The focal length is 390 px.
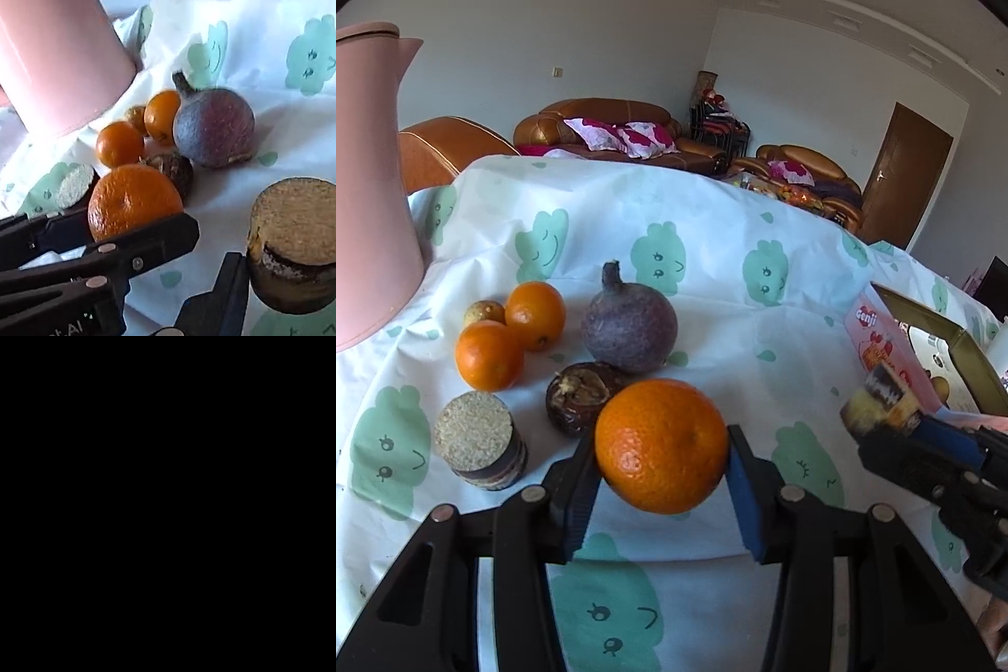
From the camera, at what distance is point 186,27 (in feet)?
1.14

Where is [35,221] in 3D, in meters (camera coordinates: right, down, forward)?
(-0.071, 0.027, 0.196)

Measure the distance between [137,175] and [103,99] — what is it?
21.3cm

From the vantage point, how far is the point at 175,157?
0.23 m

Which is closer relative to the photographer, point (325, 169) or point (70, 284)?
point (70, 284)

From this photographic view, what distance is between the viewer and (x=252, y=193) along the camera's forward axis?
211mm

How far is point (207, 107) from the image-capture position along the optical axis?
214mm

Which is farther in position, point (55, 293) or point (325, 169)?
point (325, 169)

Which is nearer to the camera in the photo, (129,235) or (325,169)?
(129,235)

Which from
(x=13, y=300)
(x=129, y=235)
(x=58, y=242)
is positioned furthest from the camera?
(x=58, y=242)

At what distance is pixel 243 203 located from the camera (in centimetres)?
20.8

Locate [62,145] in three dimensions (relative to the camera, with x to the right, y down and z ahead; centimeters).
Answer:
(-10.4, -2.1, 37.0)

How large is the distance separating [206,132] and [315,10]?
0.469ft

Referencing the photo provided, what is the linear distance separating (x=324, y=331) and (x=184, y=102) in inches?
5.83

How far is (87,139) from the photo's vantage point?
318 mm

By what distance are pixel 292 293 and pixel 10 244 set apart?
140mm

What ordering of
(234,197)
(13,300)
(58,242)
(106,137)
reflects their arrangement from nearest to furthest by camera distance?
1. (13,300)
2. (58,242)
3. (234,197)
4. (106,137)

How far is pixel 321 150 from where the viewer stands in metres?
0.21

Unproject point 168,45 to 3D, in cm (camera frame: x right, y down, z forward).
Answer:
(-0.4, -11.5, 35.7)

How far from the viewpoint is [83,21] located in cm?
35.2

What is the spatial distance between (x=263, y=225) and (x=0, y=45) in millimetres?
329

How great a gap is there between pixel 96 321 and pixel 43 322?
17 mm

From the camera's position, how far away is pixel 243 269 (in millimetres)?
112
